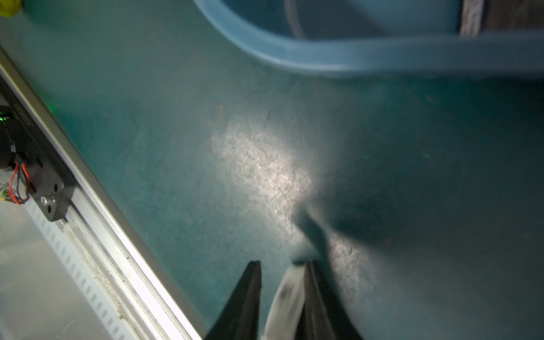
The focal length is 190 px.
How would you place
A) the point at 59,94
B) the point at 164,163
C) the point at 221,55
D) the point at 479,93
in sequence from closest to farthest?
1. the point at 479,93
2. the point at 221,55
3. the point at 164,163
4. the point at 59,94

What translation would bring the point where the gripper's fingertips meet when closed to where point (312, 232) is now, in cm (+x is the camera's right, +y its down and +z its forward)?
(2.5, -1.2, 2.8)

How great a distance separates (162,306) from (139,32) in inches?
9.09

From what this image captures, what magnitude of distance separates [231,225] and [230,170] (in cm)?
4.0

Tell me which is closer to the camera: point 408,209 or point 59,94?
point 408,209

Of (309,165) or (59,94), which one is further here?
(59,94)

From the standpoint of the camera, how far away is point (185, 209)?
6.31 inches

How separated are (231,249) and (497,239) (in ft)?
0.504

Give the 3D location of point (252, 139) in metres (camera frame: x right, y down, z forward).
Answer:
(-0.014, -0.018, 0.130)

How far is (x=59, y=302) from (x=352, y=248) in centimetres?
40.5

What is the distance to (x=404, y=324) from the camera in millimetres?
111

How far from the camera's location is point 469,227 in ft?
0.307

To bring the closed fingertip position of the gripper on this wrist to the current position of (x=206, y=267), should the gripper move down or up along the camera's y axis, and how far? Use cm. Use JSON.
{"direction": "down", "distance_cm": 2.8}

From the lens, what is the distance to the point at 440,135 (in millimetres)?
93

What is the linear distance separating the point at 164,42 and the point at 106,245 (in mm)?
207

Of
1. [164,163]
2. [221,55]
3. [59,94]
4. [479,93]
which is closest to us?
[479,93]

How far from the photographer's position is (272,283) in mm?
140

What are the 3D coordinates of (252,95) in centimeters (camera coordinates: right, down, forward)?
(-1.3, -4.5, 12.5)

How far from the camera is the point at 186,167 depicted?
0.153m

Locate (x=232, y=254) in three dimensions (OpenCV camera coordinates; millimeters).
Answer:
(-31, 63, 149)

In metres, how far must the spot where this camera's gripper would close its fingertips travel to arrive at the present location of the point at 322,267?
0.044

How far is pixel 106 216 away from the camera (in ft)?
0.660

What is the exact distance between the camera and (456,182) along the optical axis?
0.093 meters

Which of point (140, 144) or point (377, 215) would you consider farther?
point (140, 144)

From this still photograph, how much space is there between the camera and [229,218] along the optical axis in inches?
5.73

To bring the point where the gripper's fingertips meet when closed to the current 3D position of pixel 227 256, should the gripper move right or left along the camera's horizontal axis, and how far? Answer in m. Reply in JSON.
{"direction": "left", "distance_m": 0.037}

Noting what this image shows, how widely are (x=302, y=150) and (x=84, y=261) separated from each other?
0.296 meters
